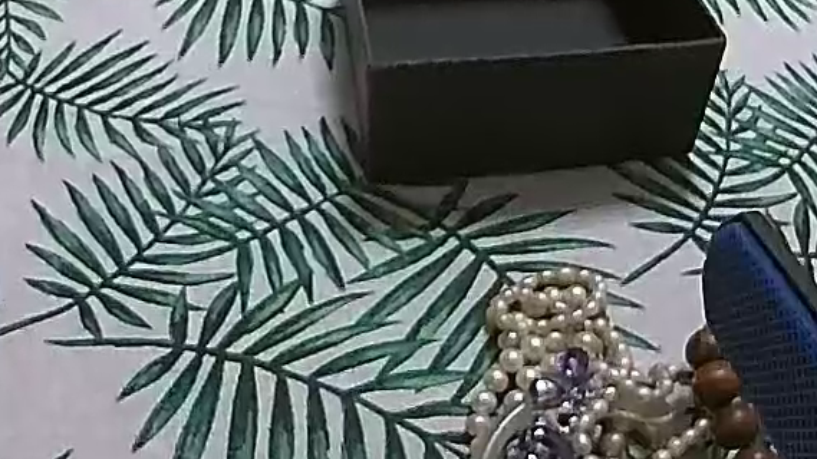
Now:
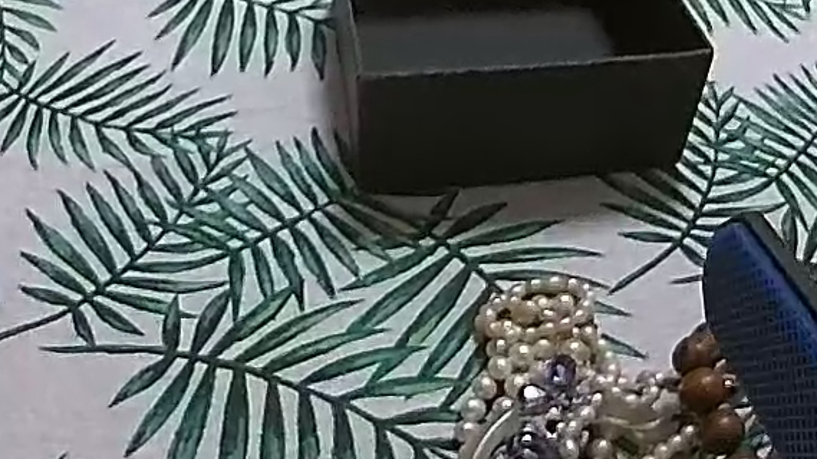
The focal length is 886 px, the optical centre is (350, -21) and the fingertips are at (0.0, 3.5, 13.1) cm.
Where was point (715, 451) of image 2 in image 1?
[729, 445]
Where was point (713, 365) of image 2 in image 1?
[722, 361]
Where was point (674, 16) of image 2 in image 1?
[685, 5]
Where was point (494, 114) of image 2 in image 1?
[507, 107]
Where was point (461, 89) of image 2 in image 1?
[471, 78]
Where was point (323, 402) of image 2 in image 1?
[333, 396]
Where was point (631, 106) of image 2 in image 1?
[642, 95]
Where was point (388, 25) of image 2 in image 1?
[397, 13]
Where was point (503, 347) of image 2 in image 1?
[514, 340]
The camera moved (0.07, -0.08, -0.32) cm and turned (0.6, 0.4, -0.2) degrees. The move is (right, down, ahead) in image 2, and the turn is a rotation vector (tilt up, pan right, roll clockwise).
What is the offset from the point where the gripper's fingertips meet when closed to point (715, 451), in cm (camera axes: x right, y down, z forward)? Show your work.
In image 1: (729, 445)
Lens distortion: too large to triangulate
Depth ≈ 19.9 cm
Right of the camera ≈ 9.8 cm
Down from the camera ≈ 12.7 cm
From the fingertips = (right, down, depth) - fingertips = (9.8, 12.7, 19.9) - (0.0, 3.5, 13.1) = (9.8, 9.2, 6.8) cm
Is that point where the fingertips would close? no
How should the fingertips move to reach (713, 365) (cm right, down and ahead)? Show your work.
In image 1: (722, 361)
Lens distortion: too large to triangulate
Depth ≈ 22.0 cm
Right of the camera ≈ 10.3 cm
Down from the camera ≈ 11.0 cm
From the fingertips = (right, down, depth) - fingertips = (10.3, 11.0, 22.0) - (0.0, 3.5, 13.1) = (10.3, 7.5, 8.9) cm
Is that point where the fingertips would close? no
